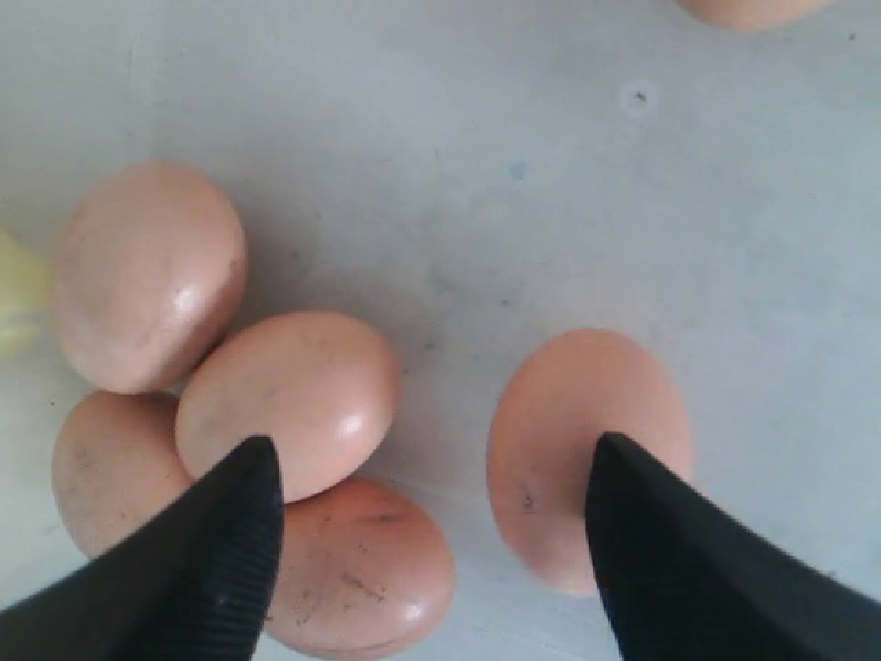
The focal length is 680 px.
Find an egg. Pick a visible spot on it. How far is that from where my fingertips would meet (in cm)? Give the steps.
Where the fingertips would meet: at (435, 481), depth ~ 12.0 cm
Egg: at (592, 382), depth ~ 13.1 cm
Ahead = object depth - fingertip depth = 13.1 - 12.0 = 1.1 cm
Right of the fingertips ~ 3.0 cm
Down from the fingertips ~ -1.6 cm
Straight-line distance = sqrt(ahead**2 + right**2 + down**2) = sqrt(1.1**2 + 3.0**2 + (-1.6)**2) = 3.6 cm
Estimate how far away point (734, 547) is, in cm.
8.3
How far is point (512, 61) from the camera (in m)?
0.154
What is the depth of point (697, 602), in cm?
7.9
